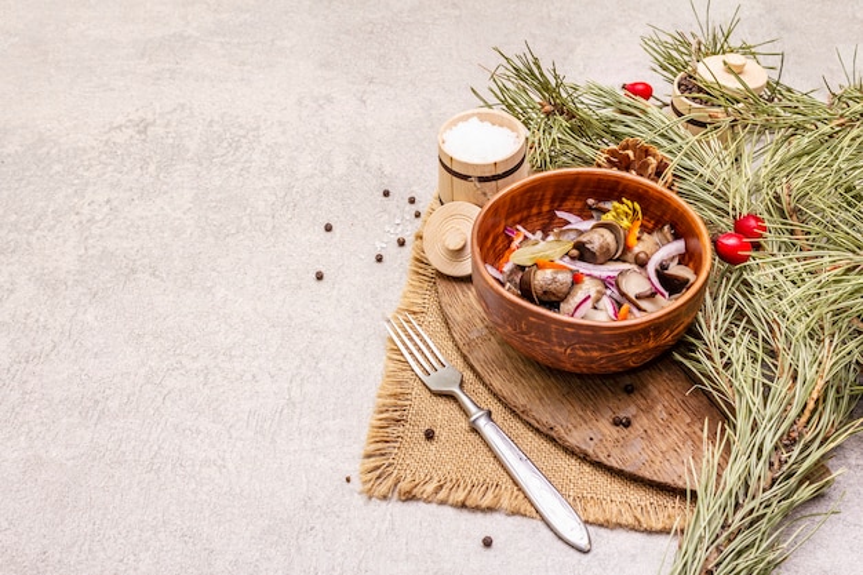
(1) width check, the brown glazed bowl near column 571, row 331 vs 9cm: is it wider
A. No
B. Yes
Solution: B
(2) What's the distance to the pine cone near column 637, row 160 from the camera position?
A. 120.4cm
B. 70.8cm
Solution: B
